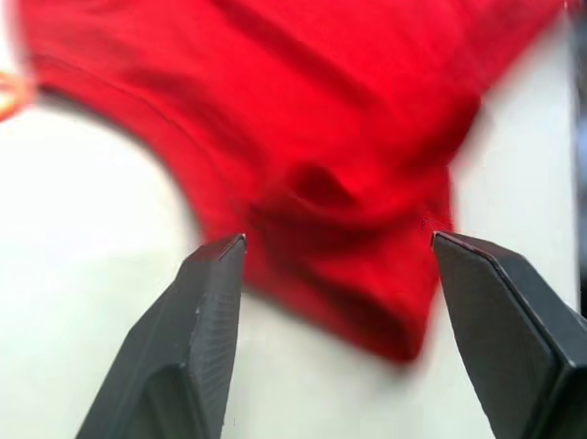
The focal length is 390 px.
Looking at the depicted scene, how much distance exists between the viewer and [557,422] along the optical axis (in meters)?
0.06

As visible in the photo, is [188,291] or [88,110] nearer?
[188,291]

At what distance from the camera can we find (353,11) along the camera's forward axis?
259mm

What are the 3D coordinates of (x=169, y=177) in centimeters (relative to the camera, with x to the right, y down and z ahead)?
(-5.3, -1.8, 16.6)

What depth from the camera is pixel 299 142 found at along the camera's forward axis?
181mm

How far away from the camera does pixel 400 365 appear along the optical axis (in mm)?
134

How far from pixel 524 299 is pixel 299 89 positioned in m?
0.17

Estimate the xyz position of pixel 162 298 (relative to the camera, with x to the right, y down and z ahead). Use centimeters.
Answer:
(-2.4, 1.4, 7.0)

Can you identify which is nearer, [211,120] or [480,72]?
[211,120]

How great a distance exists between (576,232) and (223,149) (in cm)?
17.8

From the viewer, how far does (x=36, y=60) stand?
19.1 centimetres

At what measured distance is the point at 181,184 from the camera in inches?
6.46

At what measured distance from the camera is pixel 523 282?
0.07 m

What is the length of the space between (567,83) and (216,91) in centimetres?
25.4

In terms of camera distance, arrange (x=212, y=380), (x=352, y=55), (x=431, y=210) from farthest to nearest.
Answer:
1. (x=352, y=55)
2. (x=431, y=210)
3. (x=212, y=380)

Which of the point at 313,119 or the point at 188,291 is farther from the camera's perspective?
the point at 313,119

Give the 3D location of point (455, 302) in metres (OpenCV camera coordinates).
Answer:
(0.037, 0.019, 0.087)

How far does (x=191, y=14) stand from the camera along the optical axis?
0.23 metres

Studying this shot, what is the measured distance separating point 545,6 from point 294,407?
36.5 cm

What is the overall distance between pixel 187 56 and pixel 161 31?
0.03 m

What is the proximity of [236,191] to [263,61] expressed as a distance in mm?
98

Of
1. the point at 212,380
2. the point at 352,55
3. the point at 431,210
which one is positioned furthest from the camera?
the point at 352,55

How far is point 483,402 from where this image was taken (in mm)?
74
